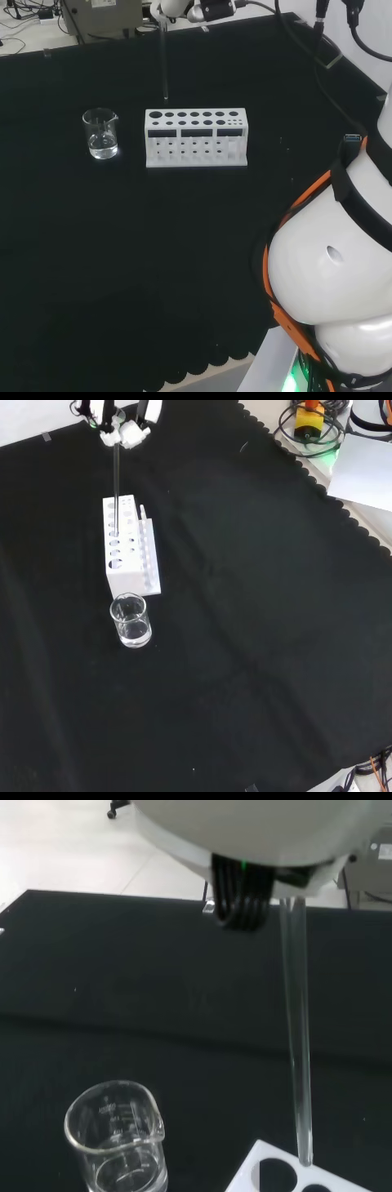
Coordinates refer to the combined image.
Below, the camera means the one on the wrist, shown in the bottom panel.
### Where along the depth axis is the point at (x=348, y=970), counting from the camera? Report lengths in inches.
25.9 in

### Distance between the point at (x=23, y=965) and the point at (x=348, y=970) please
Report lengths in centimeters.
45.3 cm

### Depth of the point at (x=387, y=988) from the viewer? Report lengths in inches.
24.5 in

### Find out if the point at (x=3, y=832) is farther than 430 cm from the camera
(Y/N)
N

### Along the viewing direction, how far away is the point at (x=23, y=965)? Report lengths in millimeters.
722 mm

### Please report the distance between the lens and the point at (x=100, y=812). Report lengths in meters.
3.395 m

